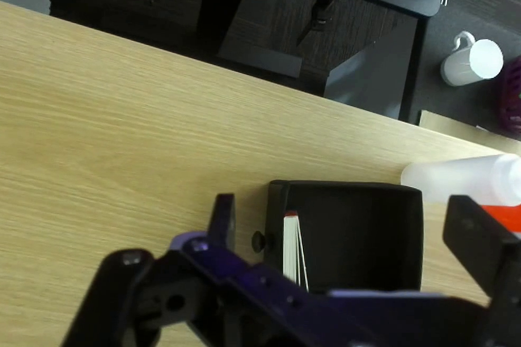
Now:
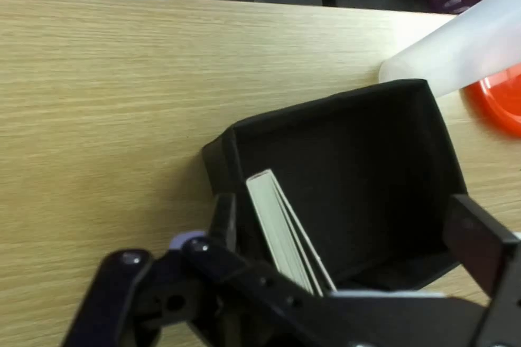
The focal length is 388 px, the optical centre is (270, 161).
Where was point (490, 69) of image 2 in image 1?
hidden
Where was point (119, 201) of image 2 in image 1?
[215, 196]
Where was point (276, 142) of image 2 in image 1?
[315, 193]
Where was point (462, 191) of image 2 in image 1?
[419, 269]
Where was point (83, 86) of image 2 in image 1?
[219, 126]
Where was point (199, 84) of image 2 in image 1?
[282, 143]
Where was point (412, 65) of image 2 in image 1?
[427, 177]
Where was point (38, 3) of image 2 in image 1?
[212, 74]
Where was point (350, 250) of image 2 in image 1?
[337, 277]
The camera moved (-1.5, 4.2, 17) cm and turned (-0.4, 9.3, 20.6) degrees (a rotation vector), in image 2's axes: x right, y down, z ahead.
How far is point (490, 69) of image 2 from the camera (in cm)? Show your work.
Match in image 1: hidden, so can't triangulate
Depth by eye ≈ 27.9 cm
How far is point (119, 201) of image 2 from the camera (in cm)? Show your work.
Match in image 1: (215, 196)
Lens distortion: small
With the camera's turn undone = (215, 196) rotated by (0.4, -9.3, -20.6) degrees = (166, 224)
Disparity in x = 166 - 119 = 47 px
Pixels from centre = 166 - 270 = -104 px
Depth = (focal length * move right - pixels from centre * move ahead) / disparity = (388 * (-1.5) - (-104) * 17) / 47 = (-582 - (-1768)) / 47 = 1186 / 47 = 25.2 cm
